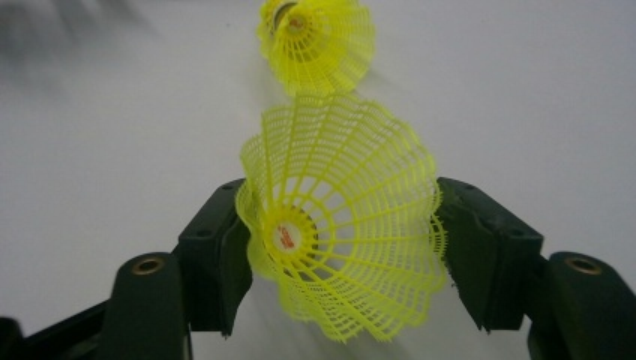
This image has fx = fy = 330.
If I'm looking through this camera, how far away is the spot at 428,129?
a. 86 centimeters
b. 19 centimeters
c. 41 centimeters
d. 9 centimeters
b

Camera-to-spot at 228,189 range?
a. 9 centimeters
b. 5 centimeters
a

How far do you reckon the spot at 459,39 is from the spot at 408,111?
a. 4 centimeters
b. 10 centimeters
c. 6 centimeters
b

